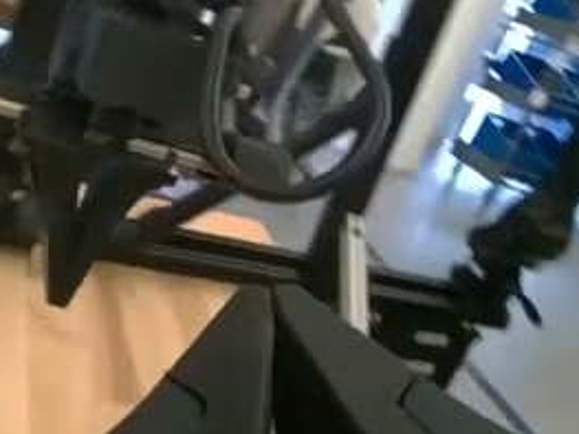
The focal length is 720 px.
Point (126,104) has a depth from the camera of 28.6 cm.
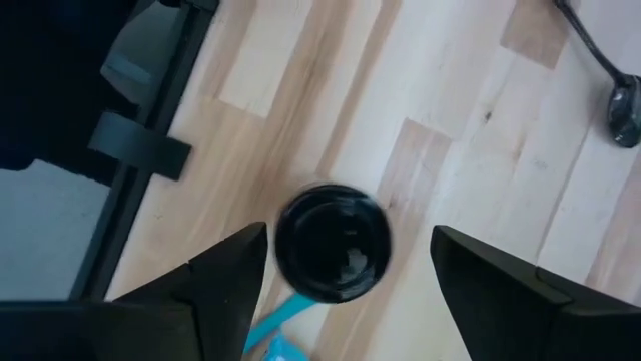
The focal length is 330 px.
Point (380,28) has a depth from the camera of 21.9 cm.
